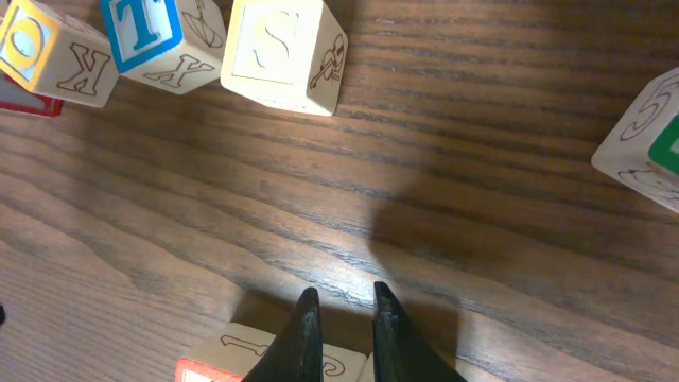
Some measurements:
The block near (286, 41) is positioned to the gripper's left.
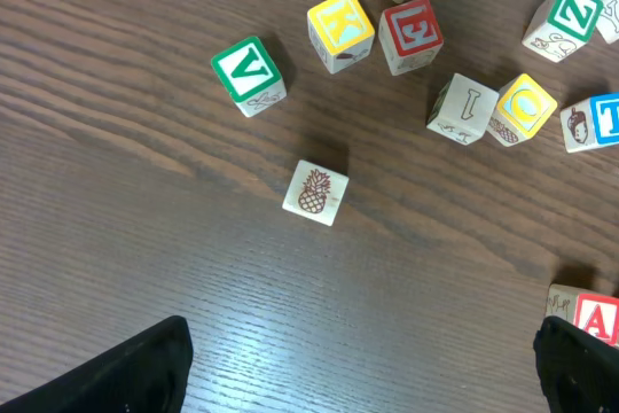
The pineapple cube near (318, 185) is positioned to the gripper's left.
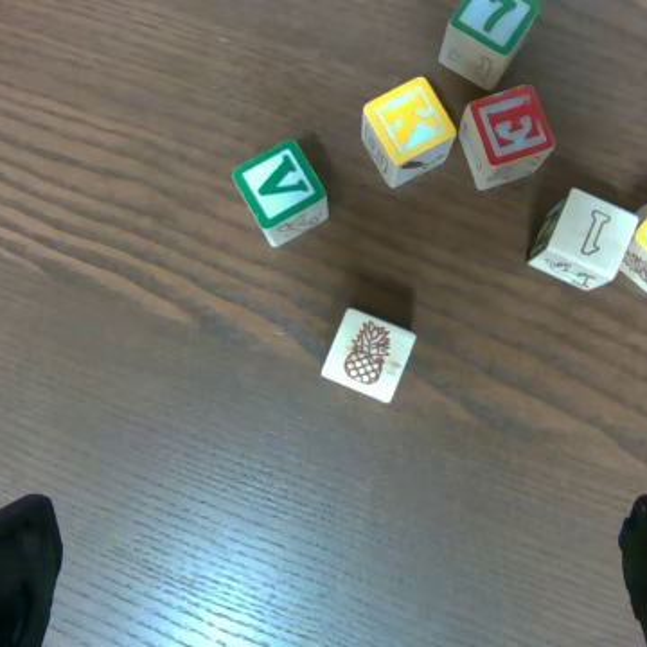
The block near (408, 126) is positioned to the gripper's right.
